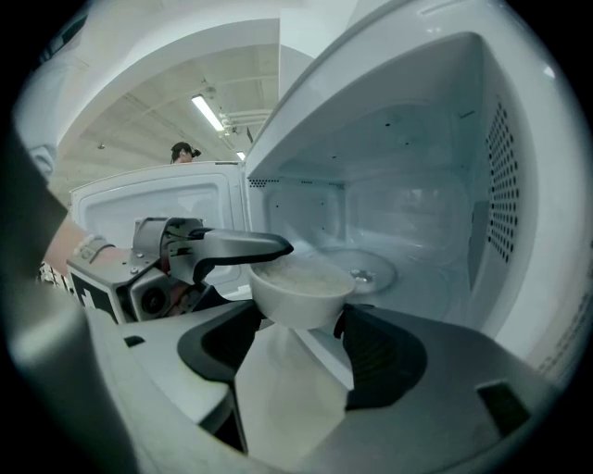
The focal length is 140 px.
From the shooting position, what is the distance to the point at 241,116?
2.01 meters

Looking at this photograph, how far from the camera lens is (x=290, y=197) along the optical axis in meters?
0.29

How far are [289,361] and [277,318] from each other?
10.4 cm

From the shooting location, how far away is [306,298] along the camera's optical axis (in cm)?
7.3

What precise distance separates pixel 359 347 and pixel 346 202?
34.6 centimetres

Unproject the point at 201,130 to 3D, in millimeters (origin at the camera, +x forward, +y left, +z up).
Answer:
(2518, 2306, 2460)

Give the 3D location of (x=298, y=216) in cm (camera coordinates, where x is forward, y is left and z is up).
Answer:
(31.1, -0.2, 3.9)

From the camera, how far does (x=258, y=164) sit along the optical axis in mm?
168

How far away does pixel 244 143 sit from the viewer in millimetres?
3147

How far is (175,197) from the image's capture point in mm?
182

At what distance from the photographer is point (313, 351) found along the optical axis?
11.5 cm

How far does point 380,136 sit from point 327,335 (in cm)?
21.7

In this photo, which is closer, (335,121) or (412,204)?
(335,121)

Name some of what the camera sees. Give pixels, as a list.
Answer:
- glass turntable (366, 271)
- bowl (301, 289)

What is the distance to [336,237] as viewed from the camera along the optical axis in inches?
14.59

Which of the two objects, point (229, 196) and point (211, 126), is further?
point (211, 126)

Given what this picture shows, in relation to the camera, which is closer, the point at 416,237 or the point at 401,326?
the point at 401,326

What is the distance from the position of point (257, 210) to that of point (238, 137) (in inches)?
142.81
